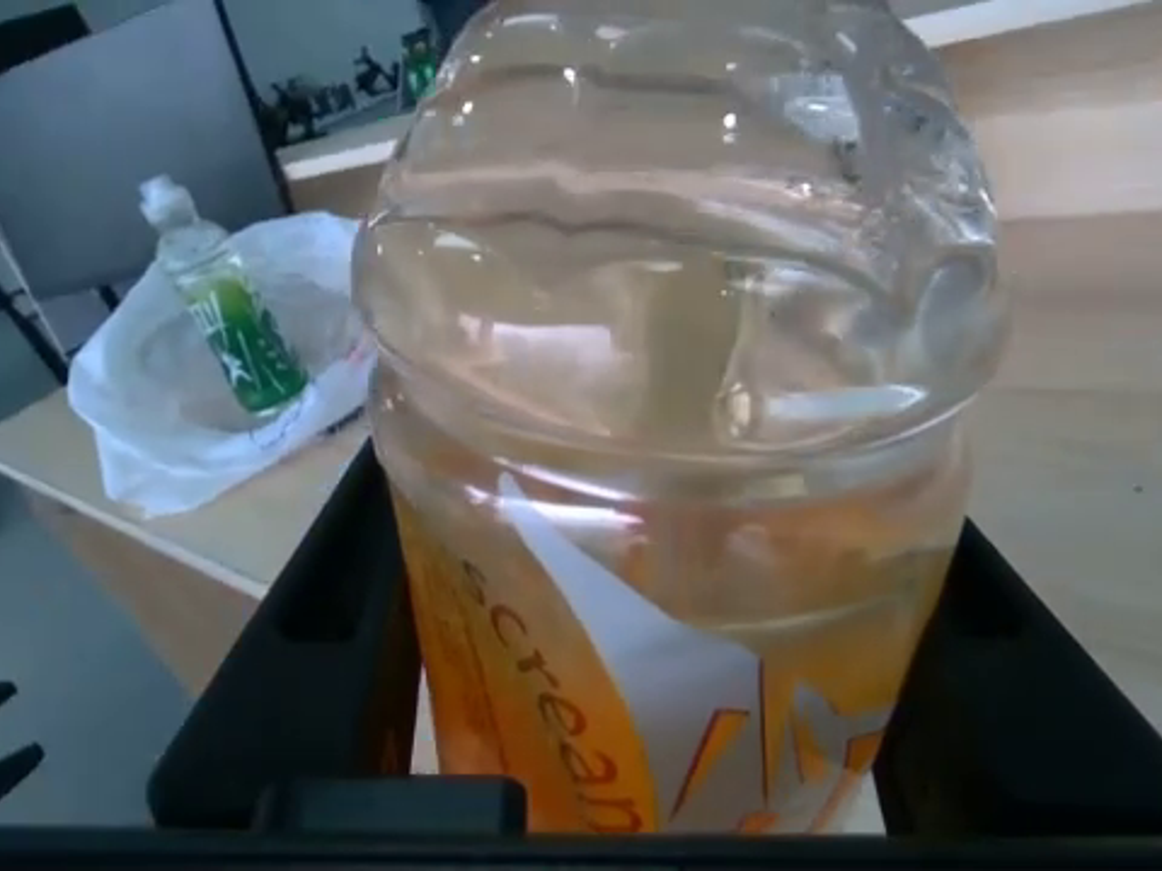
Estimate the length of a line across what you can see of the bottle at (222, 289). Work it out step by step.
Actual span ≈ 5.6 cm
Opposite edges: (189, 309), (248, 275)
Span in the image = √((248 − 189)² + (309 − 275)²) = 68 px
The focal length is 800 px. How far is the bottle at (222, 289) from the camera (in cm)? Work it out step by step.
Depth = focal length × actual span / span in the image = 800 × 5.6 / 68 = 65.9 cm
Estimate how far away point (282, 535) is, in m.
0.56
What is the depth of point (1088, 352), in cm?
42.5
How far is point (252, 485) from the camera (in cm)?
63.8
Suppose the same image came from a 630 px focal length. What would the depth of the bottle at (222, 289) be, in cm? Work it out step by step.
Depth = focal length × actual span / span in the image = 630 × 5.6 / 68 = 51.9 cm
